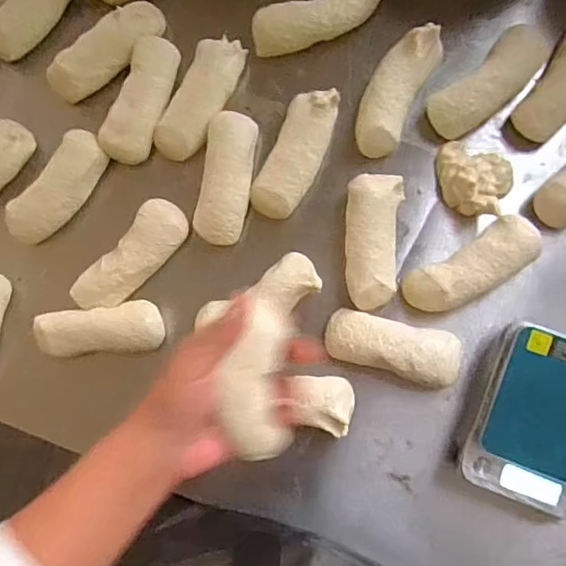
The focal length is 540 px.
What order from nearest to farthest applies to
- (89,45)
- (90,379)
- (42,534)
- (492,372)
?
(42,534) → (492,372) → (89,45) → (90,379)

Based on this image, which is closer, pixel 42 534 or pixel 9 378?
pixel 42 534

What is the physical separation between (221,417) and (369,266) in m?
0.176

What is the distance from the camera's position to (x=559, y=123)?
0.447 meters

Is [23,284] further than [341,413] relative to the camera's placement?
Yes

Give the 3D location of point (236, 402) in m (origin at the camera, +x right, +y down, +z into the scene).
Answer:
(-0.029, 0.074, 0.332)

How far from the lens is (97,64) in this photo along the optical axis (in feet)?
1.549

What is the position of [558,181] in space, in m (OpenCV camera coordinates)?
(0.220, -0.081, 0.430)

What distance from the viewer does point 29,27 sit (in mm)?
482

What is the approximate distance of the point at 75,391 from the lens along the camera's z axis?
1.670 ft

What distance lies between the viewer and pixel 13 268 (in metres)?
0.484

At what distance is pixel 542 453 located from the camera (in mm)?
402

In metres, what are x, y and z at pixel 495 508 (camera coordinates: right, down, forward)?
(0.173, 0.183, 0.437)

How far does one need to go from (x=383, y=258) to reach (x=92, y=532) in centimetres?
28.0

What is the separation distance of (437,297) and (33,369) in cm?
36.6

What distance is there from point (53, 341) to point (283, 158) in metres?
0.244

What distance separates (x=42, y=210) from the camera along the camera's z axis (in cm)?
46.6

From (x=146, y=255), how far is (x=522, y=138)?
0.330 meters

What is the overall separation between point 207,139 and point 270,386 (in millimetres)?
228

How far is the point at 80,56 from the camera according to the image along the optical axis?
1.525ft

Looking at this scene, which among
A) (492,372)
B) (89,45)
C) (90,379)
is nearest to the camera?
(492,372)

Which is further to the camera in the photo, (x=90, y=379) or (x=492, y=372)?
(x=90, y=379)

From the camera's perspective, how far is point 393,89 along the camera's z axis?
43.9 centimetres
